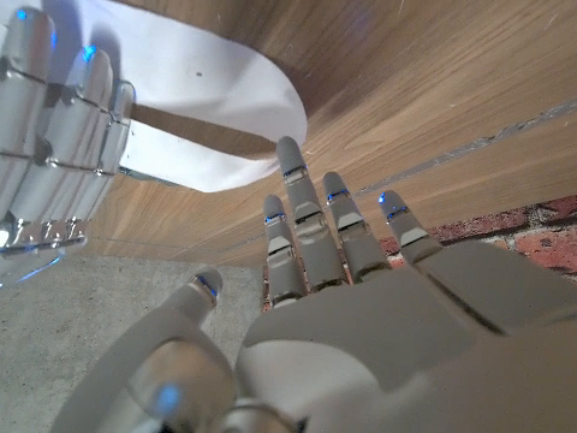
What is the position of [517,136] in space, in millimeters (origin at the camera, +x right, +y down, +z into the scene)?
(218, -70, 266)

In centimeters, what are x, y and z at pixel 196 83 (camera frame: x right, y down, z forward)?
(-6.5, -8.5, 18.7)

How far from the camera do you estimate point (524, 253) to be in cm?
44.4

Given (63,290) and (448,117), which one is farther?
(63,290)

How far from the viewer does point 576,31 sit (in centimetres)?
16.7

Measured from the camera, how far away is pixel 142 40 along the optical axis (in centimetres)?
15.5

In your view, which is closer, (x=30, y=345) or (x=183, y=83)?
(x=183, y=83)

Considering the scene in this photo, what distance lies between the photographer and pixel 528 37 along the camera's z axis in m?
0.169

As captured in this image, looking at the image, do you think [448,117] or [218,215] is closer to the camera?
[448,117]

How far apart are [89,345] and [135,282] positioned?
18.0 centimetres

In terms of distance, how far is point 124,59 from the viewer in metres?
0.166

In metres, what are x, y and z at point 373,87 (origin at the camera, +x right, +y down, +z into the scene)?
(0.061, -0.086, 0.200)

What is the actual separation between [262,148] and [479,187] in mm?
304

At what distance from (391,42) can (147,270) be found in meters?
0.855

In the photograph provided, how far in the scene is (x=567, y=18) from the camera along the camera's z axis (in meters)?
0.160

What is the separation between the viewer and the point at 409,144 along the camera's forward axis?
0.891ft

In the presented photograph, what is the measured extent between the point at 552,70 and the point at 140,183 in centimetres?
39.3

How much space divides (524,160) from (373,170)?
163 mm

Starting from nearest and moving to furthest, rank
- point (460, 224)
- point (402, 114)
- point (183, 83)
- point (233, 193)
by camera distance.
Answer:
point (183, 83) < point (402, 114) < point (233, 193) < point (460, 224)

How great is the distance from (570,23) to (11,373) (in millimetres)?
986

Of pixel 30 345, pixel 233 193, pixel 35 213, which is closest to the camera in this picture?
pixel 35 213

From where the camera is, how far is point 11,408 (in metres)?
0.558

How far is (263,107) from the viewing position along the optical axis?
211 millimetres
